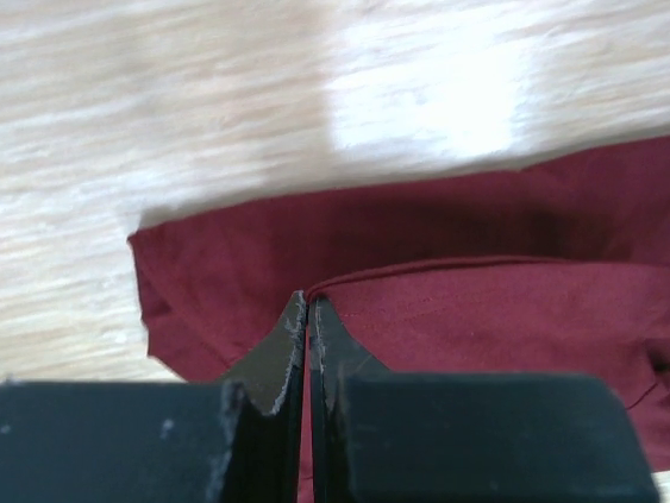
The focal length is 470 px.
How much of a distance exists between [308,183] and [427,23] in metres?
0.09

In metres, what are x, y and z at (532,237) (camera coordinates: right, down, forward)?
(0.096, -0.007, 0.231)

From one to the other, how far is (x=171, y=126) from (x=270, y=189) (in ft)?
0.17

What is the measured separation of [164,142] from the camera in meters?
0.20

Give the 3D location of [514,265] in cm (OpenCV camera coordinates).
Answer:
(8.1, 0.6, 21.2)

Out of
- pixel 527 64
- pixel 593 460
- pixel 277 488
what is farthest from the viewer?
pixel 527 64

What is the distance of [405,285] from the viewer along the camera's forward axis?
212 mm

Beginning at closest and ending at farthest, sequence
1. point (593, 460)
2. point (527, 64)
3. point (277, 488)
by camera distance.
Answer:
point (593, 460) < point (277, 488) < point (527, 64)

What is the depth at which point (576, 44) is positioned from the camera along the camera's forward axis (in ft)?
0.66

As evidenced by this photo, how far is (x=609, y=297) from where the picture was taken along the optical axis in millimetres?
220

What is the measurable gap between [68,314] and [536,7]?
0.857 feet

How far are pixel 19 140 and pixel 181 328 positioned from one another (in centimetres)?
11.1

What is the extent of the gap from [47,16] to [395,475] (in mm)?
216

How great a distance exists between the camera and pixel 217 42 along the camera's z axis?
18.8 centimetres

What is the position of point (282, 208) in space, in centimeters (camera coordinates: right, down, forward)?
(-2.4, -2.0, 21.5)

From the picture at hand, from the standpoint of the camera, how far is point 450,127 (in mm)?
213

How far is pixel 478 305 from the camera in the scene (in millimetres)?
220

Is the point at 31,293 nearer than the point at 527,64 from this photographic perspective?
No

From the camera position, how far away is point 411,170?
0.22m

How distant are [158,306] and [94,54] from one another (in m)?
0.12

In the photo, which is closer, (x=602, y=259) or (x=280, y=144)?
(x=280, y=144)

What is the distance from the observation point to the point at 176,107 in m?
0.20

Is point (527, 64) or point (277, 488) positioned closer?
point (277, 488)
